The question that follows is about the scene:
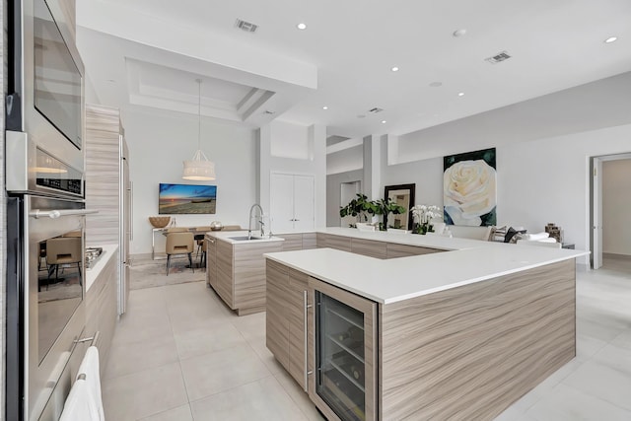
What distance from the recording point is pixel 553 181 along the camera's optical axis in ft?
18.8

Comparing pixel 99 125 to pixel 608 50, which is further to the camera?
pixel 608 50

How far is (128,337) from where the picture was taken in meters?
2.73

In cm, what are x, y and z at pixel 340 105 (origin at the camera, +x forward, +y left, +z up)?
(636, -55, 229)

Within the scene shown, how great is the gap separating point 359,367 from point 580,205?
614cm

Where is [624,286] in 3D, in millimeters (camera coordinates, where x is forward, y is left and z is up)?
(4332, -4571, -1123)

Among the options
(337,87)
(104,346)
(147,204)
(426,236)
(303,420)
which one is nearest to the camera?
(303,420)

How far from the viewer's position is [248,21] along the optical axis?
350 cm

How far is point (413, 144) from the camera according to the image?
8648 millimetres

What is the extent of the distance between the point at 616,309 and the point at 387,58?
4.31 m

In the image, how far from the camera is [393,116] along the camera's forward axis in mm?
7195

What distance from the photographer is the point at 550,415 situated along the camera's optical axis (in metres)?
1.68

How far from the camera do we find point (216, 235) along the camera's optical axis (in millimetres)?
4086

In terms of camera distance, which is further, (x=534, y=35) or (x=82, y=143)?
(x=534, y=35)

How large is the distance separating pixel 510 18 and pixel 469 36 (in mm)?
471

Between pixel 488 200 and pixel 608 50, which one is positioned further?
pixel 488 200

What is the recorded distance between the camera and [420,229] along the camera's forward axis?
3900 mm

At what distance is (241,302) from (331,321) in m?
1.89

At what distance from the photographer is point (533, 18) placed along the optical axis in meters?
3.46

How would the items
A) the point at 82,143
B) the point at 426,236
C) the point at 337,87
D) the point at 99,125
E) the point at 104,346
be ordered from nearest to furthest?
the point at 82,143 → the point at 104,346 → the point at 99,125 → the point at 426,236 → the point at 337,87

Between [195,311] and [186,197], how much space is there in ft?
13.6

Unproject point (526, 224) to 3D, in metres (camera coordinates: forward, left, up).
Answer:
(6.08, -4.39, -0.29)

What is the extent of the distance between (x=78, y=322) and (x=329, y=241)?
3289mm
